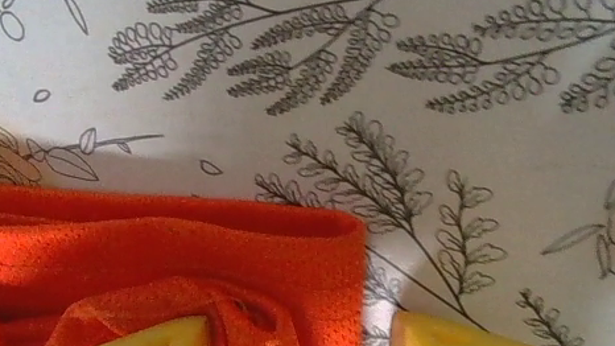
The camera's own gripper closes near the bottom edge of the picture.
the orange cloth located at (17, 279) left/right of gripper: left
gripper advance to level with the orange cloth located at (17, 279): 0.012m
